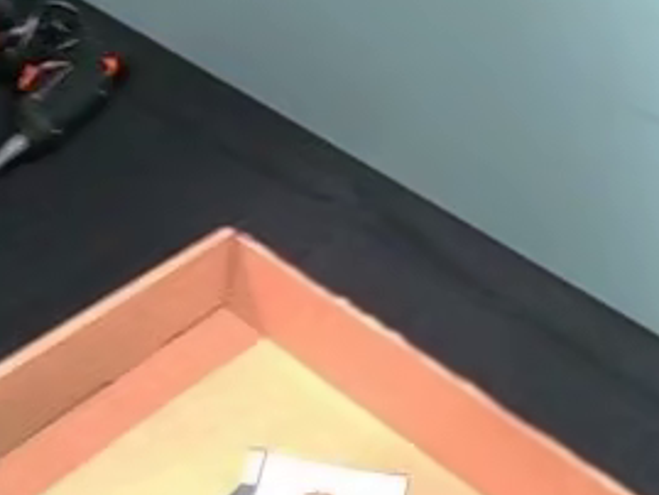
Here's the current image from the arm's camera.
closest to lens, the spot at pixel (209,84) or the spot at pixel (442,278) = the spot at pixel (442,278)
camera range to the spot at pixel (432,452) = 36.6 cm
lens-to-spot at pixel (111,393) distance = 36.0 cm
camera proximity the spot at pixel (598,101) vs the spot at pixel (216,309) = the spot at pixel (216,309)
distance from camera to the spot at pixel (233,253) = 38.8 cm
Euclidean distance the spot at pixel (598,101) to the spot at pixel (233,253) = 41.4 cm
